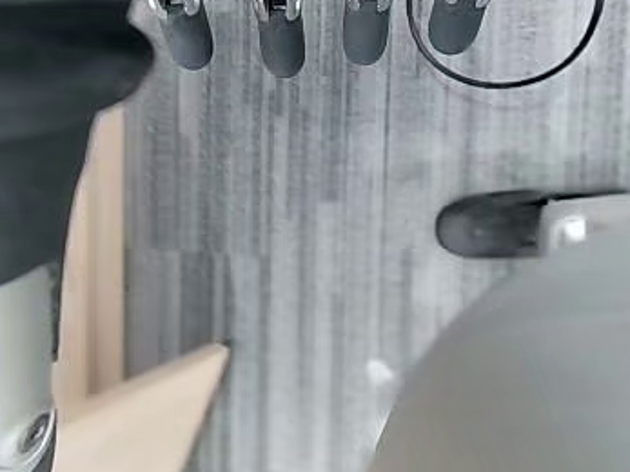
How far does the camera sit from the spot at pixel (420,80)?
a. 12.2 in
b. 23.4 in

b

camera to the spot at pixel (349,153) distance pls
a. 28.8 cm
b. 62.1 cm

b

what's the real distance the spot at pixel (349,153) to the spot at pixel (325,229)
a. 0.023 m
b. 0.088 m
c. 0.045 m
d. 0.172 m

b

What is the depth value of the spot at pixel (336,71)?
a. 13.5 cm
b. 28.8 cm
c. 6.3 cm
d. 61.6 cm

d

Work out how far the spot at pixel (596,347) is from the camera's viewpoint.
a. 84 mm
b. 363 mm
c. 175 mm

c

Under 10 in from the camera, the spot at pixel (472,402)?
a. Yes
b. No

a

